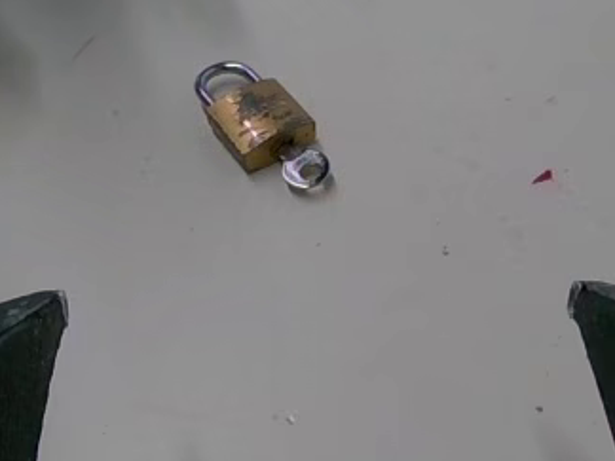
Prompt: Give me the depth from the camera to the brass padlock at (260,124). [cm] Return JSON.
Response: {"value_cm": 18.3}

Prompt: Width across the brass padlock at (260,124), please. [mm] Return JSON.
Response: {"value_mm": 22}

